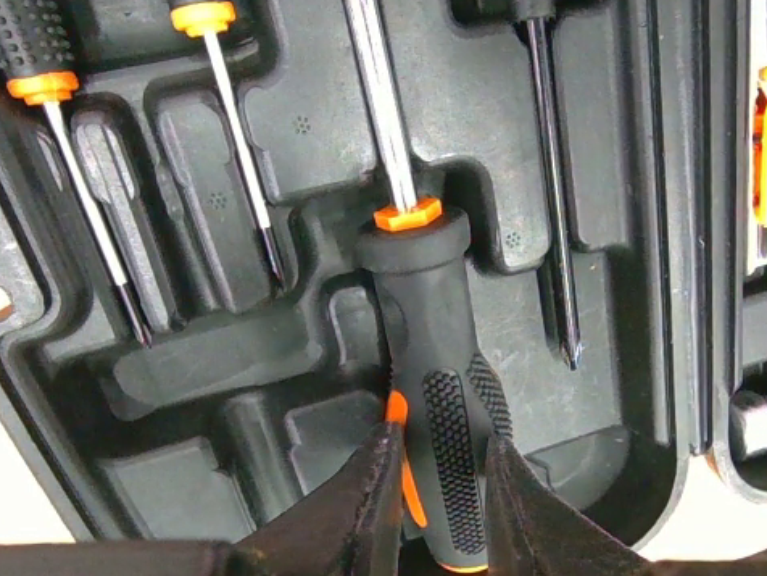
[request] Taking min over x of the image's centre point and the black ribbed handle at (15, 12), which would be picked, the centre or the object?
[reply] The object.
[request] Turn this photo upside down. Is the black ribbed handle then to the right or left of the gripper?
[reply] Right.
